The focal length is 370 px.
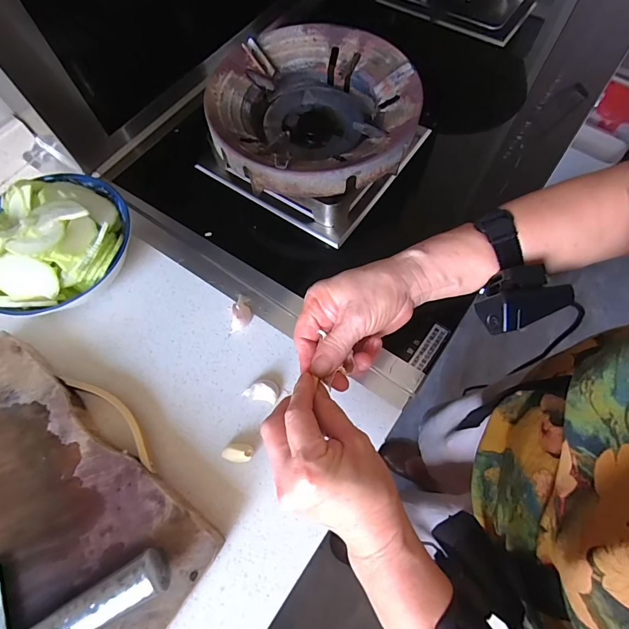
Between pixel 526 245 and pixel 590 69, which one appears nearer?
pixel 526 245

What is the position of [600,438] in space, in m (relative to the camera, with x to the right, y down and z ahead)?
(0.172, 0.074, 0.223)

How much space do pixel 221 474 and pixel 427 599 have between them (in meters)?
0.207

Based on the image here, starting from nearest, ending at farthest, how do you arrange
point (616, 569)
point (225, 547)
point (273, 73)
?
point (616, 569)
point (225, 547)
point (273, 73)

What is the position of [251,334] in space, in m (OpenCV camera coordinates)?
(-0.070, 0.022, 0.409)

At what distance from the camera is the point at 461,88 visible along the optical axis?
0.867m

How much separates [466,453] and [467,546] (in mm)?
383

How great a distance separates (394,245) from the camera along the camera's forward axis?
0.766m

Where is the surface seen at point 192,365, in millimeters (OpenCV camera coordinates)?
(-131, 55, 399)

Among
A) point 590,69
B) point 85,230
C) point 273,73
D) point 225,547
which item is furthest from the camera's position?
point 590,69

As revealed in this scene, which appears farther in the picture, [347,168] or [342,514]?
[347,168]

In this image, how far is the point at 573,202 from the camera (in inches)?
11.31

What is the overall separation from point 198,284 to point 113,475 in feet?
0.695

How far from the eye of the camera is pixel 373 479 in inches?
9.21

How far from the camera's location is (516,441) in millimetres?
341

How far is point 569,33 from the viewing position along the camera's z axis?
1.043 m

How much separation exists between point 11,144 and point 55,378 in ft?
1.146

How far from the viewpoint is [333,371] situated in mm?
291

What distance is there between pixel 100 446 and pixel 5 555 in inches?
3.90

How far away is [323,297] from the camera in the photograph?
11.65 inches

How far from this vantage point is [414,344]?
0.404 m

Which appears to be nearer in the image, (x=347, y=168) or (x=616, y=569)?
(x=616, y=569)

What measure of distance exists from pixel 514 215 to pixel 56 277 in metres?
0.434
